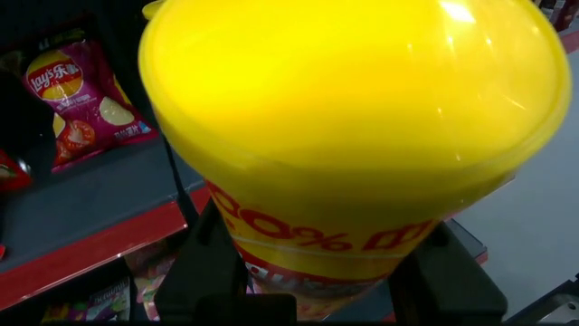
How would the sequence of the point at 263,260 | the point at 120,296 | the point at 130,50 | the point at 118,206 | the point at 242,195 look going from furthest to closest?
the point at 120,296
the point at 130,50
the point at 118,206
the point at 263,260
the point at 242,195

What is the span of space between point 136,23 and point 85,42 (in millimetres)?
92

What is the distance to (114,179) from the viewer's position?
0.433 metres

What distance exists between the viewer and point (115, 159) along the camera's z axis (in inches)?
18.60

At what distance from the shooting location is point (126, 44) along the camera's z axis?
0.532 m

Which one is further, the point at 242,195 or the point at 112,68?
the point at 112,68

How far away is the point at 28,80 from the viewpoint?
43.5cm

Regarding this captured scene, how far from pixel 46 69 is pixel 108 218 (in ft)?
0.835

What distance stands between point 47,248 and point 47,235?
23 millimetres

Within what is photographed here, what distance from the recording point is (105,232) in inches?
14.15

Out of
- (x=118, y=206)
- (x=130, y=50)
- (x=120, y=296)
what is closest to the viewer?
(x=118, y=206)

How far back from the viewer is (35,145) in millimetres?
506

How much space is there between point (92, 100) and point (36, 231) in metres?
0.201

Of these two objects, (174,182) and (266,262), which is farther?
(174,182)

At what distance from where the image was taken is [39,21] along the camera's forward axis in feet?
1.530

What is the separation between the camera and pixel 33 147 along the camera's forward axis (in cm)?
50.4

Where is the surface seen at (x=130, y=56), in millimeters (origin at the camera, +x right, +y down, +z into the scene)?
(-296, -211, 546)

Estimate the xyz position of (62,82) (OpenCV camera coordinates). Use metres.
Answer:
(-0.337, -0.130, 0.435)

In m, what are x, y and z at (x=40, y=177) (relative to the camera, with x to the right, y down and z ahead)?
(-0.399, 0.011, 0.470)

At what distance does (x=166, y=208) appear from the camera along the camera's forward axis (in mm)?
377

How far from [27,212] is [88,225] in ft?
0.385

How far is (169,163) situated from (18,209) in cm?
21.3

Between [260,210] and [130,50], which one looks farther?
[130,50]
